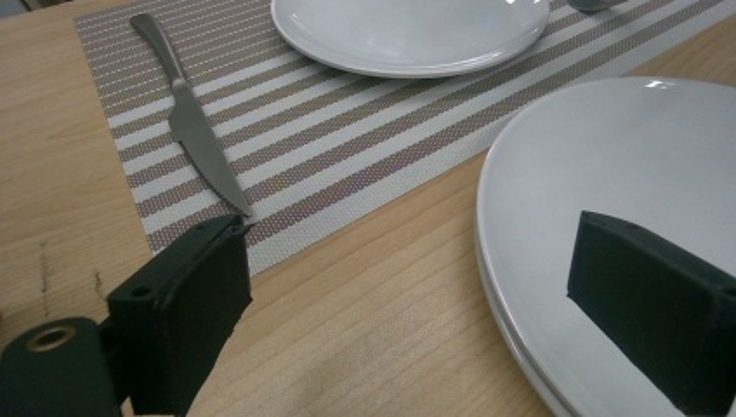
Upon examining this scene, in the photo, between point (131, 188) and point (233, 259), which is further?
point (131, 188)

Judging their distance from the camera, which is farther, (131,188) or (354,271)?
(131,188)

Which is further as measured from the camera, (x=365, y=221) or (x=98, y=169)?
(x=98, y=169)

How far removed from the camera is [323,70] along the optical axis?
253 millimetres

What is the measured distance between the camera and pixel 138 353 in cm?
6.0

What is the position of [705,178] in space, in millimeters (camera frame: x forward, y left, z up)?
(186, -167, 15)

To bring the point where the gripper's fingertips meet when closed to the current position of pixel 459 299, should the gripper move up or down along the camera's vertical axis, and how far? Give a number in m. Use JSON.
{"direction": "down", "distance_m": 0.031}

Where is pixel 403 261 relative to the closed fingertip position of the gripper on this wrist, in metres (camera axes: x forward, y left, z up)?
(0.054, -0.006, -0.016)

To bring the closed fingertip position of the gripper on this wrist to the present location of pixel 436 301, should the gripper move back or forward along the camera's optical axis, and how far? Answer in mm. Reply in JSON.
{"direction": "forward", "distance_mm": 43}

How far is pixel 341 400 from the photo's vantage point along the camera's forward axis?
13.5 centimetres

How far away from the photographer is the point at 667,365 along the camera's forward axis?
69mm

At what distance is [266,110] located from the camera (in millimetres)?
231

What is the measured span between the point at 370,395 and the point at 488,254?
67 millimetres

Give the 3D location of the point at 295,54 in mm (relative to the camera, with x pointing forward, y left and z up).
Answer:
(265, 52, 108)

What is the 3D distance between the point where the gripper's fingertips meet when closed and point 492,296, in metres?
0.05

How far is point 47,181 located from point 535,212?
251 mm

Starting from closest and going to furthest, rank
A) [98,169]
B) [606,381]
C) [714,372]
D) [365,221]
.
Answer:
[714,372] → [606,381] → [365,221] → [98,169]

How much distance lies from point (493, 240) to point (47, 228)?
8.24 inches

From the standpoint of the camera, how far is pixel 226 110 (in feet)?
0.76

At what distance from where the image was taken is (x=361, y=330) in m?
0.15

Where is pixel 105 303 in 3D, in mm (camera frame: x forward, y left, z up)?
(159, 113, -41)

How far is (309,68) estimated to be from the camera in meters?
0.25

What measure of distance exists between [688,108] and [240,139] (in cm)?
24.3

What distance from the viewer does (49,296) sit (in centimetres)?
16.2

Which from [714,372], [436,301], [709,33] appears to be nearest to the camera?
[714,372]

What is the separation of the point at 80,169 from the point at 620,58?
34.4cm

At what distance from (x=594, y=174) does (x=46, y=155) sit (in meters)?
0.30
